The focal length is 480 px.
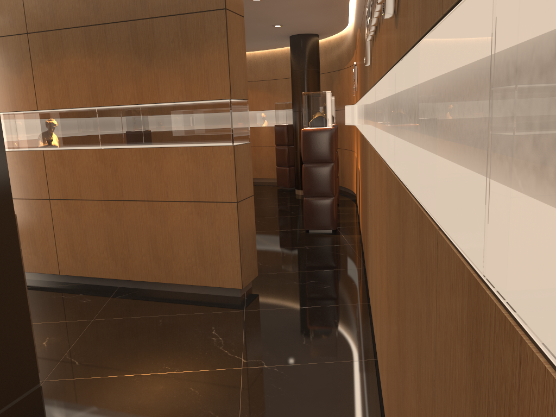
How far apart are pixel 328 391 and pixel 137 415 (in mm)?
1148

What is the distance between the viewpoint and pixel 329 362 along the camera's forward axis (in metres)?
3.32

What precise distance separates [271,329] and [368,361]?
885 millimetres

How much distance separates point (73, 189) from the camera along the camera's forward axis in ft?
16.2

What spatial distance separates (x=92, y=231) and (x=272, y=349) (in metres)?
2.48

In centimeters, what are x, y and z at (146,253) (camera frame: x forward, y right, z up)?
(481, -131, -45)

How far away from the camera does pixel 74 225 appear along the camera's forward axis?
503 centimetres

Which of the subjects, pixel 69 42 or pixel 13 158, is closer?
pixel 69 42

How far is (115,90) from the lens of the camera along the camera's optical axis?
15.0 ft

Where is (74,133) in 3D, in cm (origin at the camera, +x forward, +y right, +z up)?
(481, -204, 75)

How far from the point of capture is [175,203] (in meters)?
4.59

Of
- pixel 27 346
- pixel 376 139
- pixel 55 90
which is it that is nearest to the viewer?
pixel 27 346

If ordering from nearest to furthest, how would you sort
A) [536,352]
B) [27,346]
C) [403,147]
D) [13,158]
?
[536,352] < [27,346] < [403,147] < [13,158]

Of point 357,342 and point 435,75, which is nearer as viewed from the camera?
point 435,75

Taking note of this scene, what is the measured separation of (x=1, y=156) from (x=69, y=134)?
3.84m

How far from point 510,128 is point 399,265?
121 cm

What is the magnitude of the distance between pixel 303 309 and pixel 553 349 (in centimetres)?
389

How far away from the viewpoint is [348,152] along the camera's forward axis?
10090 millimetres

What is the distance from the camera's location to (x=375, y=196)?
3.08 meters

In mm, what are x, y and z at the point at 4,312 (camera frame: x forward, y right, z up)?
(1308, -742, -282)

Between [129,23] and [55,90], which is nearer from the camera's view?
[129,23]

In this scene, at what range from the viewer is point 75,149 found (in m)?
4.84

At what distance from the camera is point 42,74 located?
4792 mm
